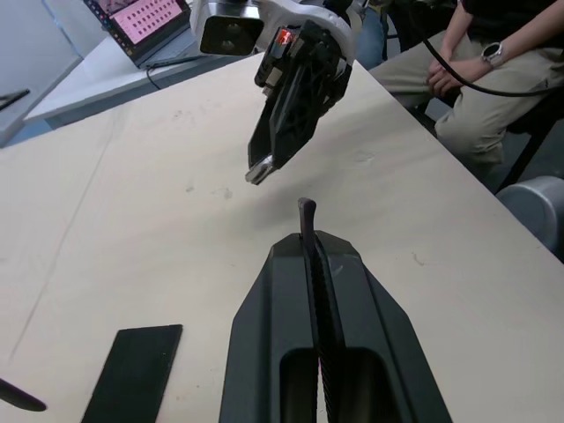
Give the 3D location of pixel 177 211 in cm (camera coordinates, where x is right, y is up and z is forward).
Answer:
(-10.7, 0.0, 35.3)

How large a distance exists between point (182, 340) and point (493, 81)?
0.92 metres

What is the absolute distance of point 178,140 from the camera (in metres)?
0.47

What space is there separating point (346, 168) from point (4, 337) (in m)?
0.34

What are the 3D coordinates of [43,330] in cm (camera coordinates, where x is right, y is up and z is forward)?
(-20.1, -10.1, 28.8)

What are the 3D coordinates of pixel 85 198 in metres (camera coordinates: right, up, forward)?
(-0.249, 0.016, 0.434)

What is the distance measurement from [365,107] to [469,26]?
2.477 feet

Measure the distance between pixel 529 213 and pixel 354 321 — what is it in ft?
1.20

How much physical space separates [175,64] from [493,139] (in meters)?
0.82

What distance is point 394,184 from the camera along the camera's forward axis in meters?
0.29

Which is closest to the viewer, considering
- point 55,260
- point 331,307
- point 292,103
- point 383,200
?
point 331,307

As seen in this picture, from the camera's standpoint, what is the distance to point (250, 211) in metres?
0.32

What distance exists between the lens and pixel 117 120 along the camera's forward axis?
60.6 cm

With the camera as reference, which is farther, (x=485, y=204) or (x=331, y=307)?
(x=485, y=204)

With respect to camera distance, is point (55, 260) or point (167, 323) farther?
point (55, 260)

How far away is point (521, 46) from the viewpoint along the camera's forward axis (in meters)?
0.81

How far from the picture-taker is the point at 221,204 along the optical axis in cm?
33.8

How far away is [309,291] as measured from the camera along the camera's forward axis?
69 mm

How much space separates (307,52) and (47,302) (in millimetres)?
310

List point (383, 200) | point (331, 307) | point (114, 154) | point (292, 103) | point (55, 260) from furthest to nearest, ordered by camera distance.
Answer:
1. point (114, 154)
2. point (55, 260)
3. point (383, 200)
4. point (292, 103)
5. point (331, 307)

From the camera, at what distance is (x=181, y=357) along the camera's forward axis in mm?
232

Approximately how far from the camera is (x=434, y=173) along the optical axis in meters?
0.29

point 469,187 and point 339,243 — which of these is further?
point 469,187
